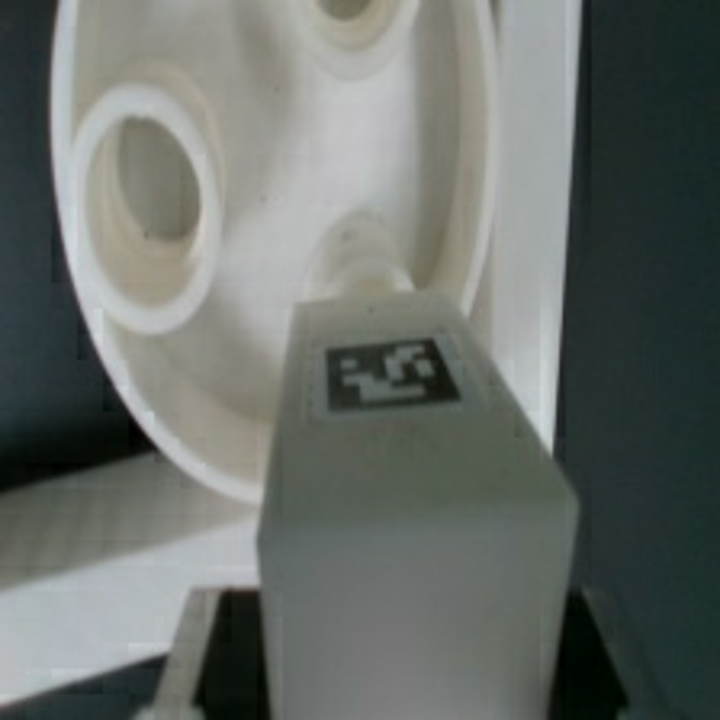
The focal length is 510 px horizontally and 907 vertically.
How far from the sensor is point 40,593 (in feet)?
0.433

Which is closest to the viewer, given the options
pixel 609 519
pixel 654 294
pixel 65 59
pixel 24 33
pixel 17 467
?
pixel 65 59

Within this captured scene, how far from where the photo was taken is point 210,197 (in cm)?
11.7

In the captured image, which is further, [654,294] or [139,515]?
[654,294]

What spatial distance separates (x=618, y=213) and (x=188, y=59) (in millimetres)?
134

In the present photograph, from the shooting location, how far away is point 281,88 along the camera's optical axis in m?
0.133

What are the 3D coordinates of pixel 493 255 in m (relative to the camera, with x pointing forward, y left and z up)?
(0.132, -0.033, 0.014)

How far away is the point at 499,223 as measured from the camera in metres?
0.129

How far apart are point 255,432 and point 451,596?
0.309 ft

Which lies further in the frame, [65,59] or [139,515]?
[139,515]

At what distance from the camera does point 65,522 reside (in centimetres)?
14.3

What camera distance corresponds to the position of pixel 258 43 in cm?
12.9

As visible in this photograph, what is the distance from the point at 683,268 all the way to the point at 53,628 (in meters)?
0.205

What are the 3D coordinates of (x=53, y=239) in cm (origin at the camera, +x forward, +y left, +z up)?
(14.0, 8.6, 1.8)

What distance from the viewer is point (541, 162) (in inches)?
5.00

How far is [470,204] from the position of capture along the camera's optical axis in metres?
0.133

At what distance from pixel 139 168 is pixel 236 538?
0.060 meters

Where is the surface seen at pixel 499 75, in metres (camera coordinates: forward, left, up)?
(0.120, -0.032, 0.037)

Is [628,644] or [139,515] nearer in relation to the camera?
[628,644]

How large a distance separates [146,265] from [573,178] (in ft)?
0.417

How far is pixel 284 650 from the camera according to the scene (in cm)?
6.4

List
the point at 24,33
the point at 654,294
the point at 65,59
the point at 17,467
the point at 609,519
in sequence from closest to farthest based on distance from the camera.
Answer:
the point at 65,59 < the point at 24,33 < the point at 17,467 < the point at 654,294 < the point at 609,519
